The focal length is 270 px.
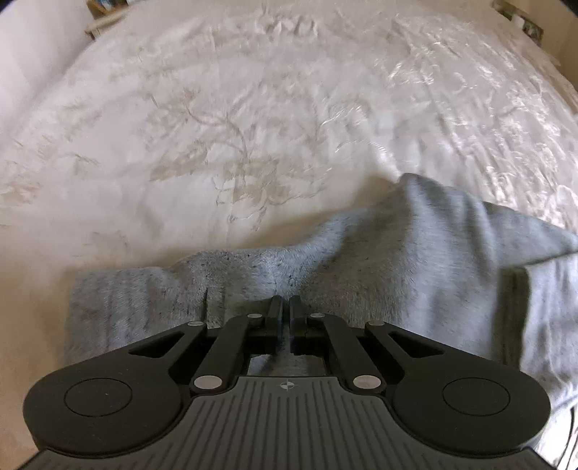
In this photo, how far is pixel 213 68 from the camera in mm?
292

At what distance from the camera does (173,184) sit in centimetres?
21.5

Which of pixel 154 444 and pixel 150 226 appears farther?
pixel 150 226

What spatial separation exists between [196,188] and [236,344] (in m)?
0.166

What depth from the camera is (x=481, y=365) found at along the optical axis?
0.187ft

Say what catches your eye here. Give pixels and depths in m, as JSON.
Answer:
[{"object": "white embroidered bedspread", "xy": [252, 126], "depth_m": 0.242}, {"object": "grey pants", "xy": [415, 260], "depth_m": 0.149}]

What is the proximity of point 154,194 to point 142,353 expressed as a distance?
17.4cm

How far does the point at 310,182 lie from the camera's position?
8.50 inches

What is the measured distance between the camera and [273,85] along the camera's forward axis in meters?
0.270

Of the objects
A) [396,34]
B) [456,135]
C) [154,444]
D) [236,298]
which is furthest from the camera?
[396,34]

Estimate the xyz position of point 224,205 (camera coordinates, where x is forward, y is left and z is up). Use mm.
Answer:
(207, 50, 30)

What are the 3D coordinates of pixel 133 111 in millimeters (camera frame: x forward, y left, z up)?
(260, 187, 160)

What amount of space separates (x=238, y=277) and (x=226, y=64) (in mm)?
301

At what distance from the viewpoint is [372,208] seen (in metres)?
0.186

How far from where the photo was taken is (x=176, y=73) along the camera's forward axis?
29.1 cm

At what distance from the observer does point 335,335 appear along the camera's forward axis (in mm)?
86

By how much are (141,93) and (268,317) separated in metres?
0.338

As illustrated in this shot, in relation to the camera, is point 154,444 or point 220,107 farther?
point 220,107
